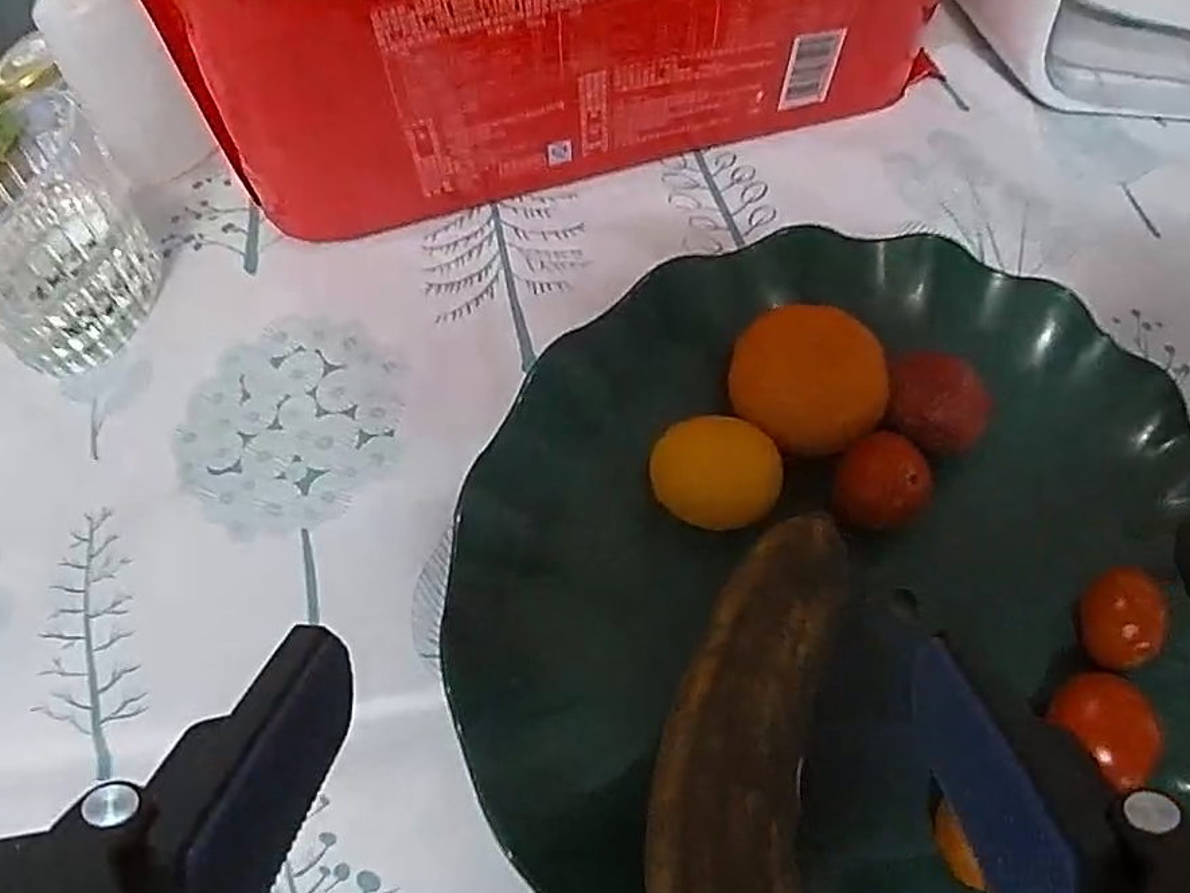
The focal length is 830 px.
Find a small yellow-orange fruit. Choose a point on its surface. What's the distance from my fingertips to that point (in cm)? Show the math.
Where the fingertips would meet: pixel (619, 636), depth ~ 13.1 cm
Small yellow-orange fruit: pixel (716, 472), depth ~ 21.8 cm
Ahead = object depth - fingertip depth = 21.8 - 13.1 = 8.7 cm
Right of the fingertips ~ 2.5 cm
Down from the fingertips ~ -2.1 cm
Total distance = sqrt(ahead**2 + right**2 + down**2) = sqrt(8.7**2 + 2.5**2 + (-2.1)**2) = 9.3 cm
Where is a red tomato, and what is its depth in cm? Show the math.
Position in the image: (884, 479)
Edge pixels: (882, 431), (882, 530)
Size in pixels = 530 - 431 = 99 px
Actual size ~ 2.7 cm
Depth = focal length * actual size / size in pixels = 830 * 2.7 / 99 = 22.6 cm
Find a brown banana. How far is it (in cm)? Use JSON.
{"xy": [742, 788], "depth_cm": 16.7}
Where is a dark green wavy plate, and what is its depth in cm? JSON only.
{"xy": [1099, 371], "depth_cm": 24.1}
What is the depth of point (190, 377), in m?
0.28
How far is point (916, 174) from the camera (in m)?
0.31
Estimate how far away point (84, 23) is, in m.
0.25
